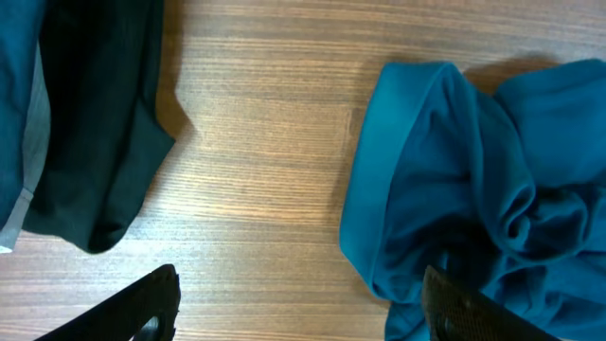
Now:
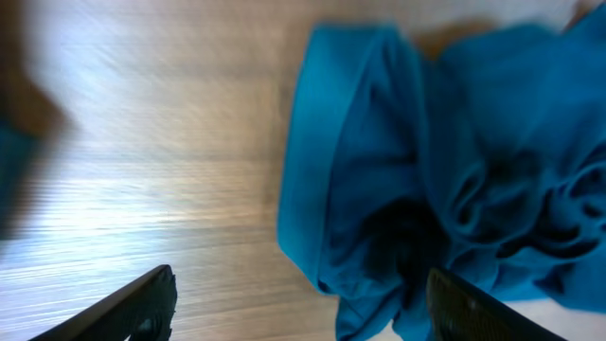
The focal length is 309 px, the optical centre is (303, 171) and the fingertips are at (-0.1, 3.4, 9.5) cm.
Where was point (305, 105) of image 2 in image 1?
[373, 127]
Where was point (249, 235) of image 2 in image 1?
[315, 235]
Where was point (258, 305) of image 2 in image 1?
[315, 302]
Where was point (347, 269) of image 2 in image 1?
[399, 274]
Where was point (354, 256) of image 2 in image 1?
[407, 262]
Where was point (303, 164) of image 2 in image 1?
[367, 176]
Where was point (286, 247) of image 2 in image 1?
[346, 249]
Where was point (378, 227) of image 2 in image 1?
[431, 238]
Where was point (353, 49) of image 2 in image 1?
[417, 81]
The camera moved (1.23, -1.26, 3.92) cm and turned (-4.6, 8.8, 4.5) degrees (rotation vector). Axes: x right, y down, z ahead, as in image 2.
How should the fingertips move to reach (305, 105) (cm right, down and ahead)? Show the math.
Match in image 1: (373, 127)
Lens distortion: small
With the camera's turn undone = (373, 127) rotated by (4.6, -8.8, -4.5) degrees = (321, 99)
Disparity in x = 321 - 305 = 16 px
Pixels from centre = 321 - 303 = 18 px
Depth = (focal length * move right - pixels from centre * move ahead) / disparity = (309 * 1.23 - 18 * 3.92) / 16 = (380.07 - 70.56) / 16 = 309.51 / 16 = 19.3 cm
Right of the camera = (x - centre x) * depth / focal length = (305 - 303) * 19.3 / 309 = 0.1 cm
Down from the camera = (y - centre y) * depth / focal length = (105 - 171) * 19.3 / 309 = -4.1 cm
From the fingertips = (right, down, depth) - fingertips = (0.1, -4.1, 19.3) - (-0.1, 3.4, 9.5) = (0.2, -7.5, 9.8) cm
Is that point where the fingertips would close? no
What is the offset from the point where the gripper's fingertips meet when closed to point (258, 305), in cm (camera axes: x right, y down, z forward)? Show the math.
Match in image 1: (315, 302)
Lens distortion: small
With the camera's turn undone = (315, 302) rotated by (4.6, -8.8, -4.5) degrees = (277, 275)
Disparity in y = 275 - 305 = -30 px
Pixels from centre = 275 - 171 = 104 px
Depth = (focal length * move down - pixels from centre * move ahead) / disparity = (309 * (-1.26) - 104 * 3.92) / (-30) = (-389.34 - 407.68) / (-30) = -797.02 / (-30) = 26.6 cm
Right of the camera ≈ -3.9 cm
Down from the camera ≈ 11.7 cm
From the fingertips = (right, down, depth) - fingertips = (-3.9, 11.7, 26.6) - (-0.1, 3.4, 9.5) = (-3.8, 8.3, 17.1) cm
Is that point where the fingertips would close? no
